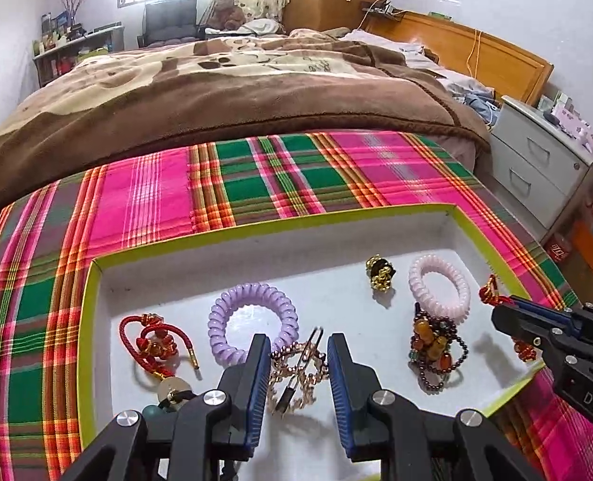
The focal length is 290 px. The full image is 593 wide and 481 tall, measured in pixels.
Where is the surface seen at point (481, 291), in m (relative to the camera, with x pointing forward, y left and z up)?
(0.156, -0.118, -0.030)

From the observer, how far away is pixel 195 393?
12.8cm

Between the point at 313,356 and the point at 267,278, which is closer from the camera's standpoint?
the point at 313,356

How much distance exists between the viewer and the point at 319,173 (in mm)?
284

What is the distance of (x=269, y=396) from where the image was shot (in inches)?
5.24

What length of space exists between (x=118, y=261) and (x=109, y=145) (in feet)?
1.530

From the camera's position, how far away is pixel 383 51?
44.19 inches

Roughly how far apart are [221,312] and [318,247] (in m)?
0.079

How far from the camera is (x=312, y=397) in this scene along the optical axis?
13.5 cm

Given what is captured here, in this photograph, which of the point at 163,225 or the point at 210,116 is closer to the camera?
the point at 163,225

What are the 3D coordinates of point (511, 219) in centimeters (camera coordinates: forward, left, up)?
(28.5, -26.3, 3.2)

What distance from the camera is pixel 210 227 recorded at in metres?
0.220

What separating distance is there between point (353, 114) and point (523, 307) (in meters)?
0.620

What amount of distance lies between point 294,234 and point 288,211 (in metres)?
0.056

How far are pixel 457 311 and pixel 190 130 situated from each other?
21.98 inches

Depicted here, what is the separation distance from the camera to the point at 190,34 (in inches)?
72.55

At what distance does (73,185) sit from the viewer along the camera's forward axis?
24.6 cm

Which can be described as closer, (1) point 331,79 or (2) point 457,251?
(2) point 457,251

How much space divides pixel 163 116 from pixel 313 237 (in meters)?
0.516

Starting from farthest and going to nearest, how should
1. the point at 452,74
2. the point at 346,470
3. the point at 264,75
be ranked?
the point at 452,74
the point at 264,75
the point at 346,470

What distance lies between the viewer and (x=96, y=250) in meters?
0.193

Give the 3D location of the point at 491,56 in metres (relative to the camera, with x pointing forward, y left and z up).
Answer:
(1.000, -0.969, 0.963)

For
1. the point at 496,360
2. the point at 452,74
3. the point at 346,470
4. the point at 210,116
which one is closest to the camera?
the point at 346,470
